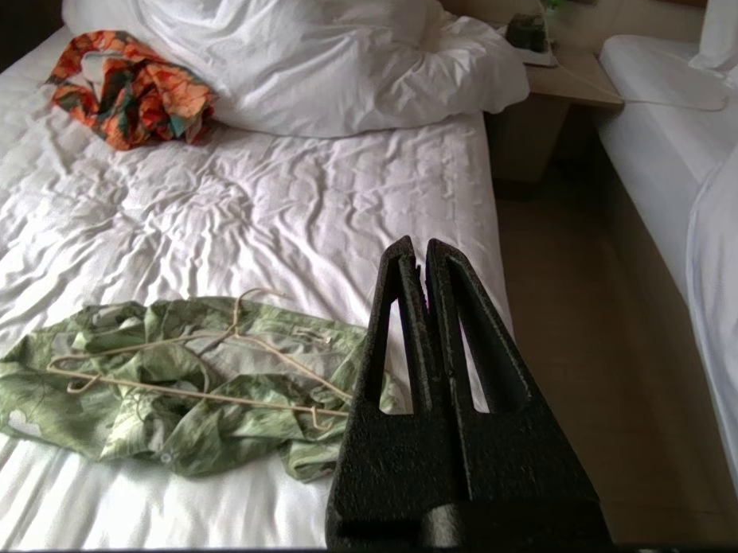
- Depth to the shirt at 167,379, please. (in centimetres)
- 63.1 centimetres
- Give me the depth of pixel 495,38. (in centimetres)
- 132.3 centimetres
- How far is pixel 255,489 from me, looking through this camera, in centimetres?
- 59.7 centimetres
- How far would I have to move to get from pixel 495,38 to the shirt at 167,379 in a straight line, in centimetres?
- 116.8 centimetres
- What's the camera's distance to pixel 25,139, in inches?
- 41.1 inches
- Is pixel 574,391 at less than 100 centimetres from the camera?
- No
